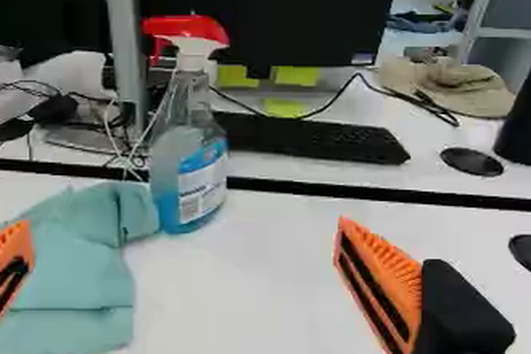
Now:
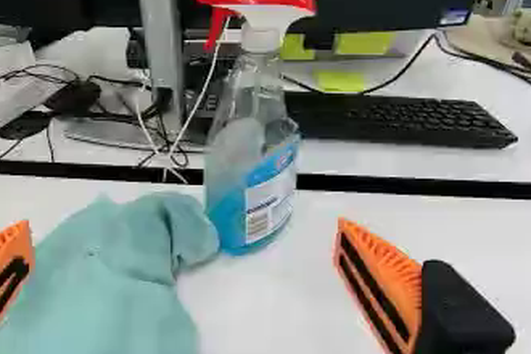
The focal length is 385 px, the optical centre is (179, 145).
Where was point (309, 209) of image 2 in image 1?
[238, 204]
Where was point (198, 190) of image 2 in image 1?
[147, 183]
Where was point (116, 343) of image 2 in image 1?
[67, 282]
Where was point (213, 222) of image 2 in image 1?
[156, 207]
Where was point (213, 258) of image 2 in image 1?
[153, 233]
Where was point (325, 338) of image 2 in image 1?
[231, 291]
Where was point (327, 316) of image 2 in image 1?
[236, 277]
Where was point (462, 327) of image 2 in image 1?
on the gripper
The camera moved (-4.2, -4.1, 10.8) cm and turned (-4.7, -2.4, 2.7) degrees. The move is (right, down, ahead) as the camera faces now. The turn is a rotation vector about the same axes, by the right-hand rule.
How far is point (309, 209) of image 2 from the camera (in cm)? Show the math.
Same point in image 1: (238, 204)
Lens distortion: small
Without the rotation = (238, 204) rotated by (4.7, 2.4, -2.7) degrees = (256, 169)
Disparity in x = 256 - 309 = -53 px
Pixels from centre = 256 - 179 = 77 px
Depth = (focal length * move right - pixels from centre * move ahead) / disparity = (385 * (-4.2) - 77 * 10.8) / (-53) = (-1617 - 831.6) / (-53) = -2448.6 / (-53) = 46.2 cm
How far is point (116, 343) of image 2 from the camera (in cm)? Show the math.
Same point in image 1: (67, 282)
Lens distortion: small
Without the rotation = (67, 282) rotated by (4.7, 2.4, -2.7) degrees = (92, 251)
Disparity in y = 251 - 343 = -92 px
Pixels from centre = 251 - 145 = 106 px
Depth = (focal length * move down - pixels from centre * move ahead) / disparity = (385 * (-4.1) - 106 * 10.8) / (-92) = (-1578.5 - 1144.8) / (-92) = -2723.3 / (-92) = 29.6 cm
